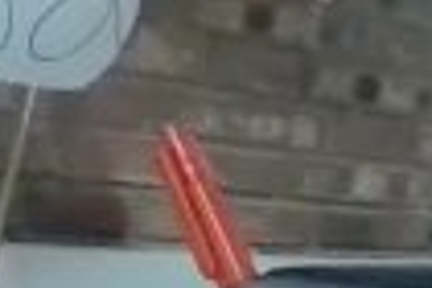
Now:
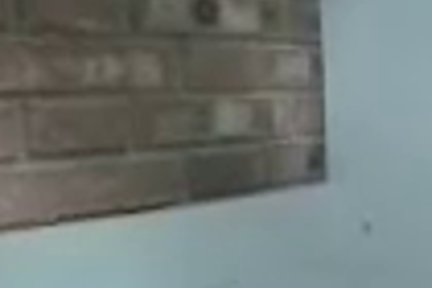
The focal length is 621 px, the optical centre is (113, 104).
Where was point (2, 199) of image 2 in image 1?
[161, 218]
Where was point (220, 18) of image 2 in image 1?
[379, 96]
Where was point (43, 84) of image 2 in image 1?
[216, 132]
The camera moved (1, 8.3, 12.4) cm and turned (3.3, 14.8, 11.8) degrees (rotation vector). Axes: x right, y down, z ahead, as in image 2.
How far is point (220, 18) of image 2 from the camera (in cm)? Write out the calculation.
In image 1: (379, 96)
Lens distortion: too large to triangulate
Estimated depth ≈ 68.4 cm
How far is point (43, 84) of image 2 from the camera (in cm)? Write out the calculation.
In image 1: (216, 132)
Lens distortion: small
Without the rotation = (216, 132) rotated by (-3.3, -14.8, -11.8) degrees = (63, 162)
Disparity in y = 162 - 84 = 78 px
Pixels from centre = 162 - 104 = 58 px
Depth = (focal length * move down - pixels from centre * move ahead) / disparity = (621 * 8.3 - 58 * 12.4) / 78 = (5154.3 - 719.2) / 78 = 4435.1 / 78 = 56.9 cm
